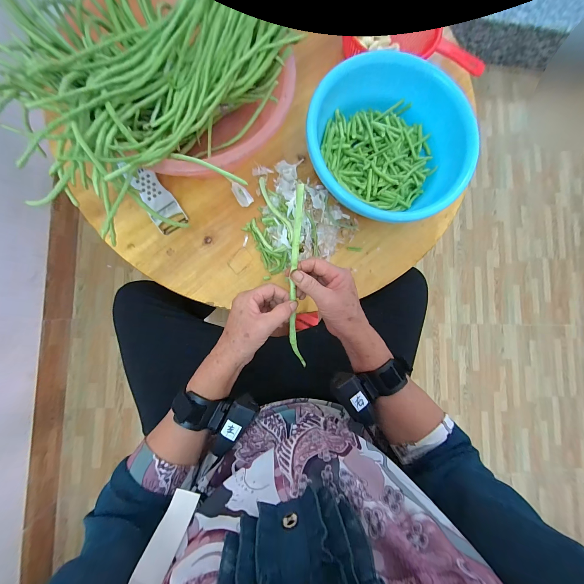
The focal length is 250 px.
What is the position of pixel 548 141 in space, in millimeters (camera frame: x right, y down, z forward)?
(1077, -634, 1046)

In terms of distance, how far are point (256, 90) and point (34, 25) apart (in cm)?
28.3

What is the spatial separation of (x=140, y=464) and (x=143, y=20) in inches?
24.55

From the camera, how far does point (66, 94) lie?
28.7 cm

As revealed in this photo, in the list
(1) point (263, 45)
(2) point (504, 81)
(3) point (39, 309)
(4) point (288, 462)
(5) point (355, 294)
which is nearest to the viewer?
(4) point (288, 462)

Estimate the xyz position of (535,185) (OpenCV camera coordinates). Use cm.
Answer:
(100.7, -44.2, 102.8)

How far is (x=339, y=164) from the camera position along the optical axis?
0.479m

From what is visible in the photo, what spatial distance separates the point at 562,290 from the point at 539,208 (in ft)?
1.156

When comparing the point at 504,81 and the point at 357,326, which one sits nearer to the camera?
the point at 357,326

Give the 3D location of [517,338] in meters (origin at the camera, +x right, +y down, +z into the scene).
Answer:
(0.891, 0.184, 0.984)

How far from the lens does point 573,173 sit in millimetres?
1033

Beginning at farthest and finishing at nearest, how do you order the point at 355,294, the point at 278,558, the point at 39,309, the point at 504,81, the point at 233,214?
the point at 504,81, the point at 39,309, the point at 233,214, the point at 355,294, the point at 278,558

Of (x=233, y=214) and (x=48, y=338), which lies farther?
(x=48, y=338)

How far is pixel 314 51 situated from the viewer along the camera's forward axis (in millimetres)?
520

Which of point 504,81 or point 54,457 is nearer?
point 54,457

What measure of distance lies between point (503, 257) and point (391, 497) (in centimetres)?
116.3

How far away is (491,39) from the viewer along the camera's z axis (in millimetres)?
965

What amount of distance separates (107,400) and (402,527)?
3.282ft

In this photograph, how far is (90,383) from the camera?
0.857m

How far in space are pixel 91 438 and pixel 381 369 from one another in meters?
1.014

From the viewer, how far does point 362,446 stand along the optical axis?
291mm

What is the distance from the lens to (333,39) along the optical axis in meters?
0.515

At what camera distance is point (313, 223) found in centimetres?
46.4
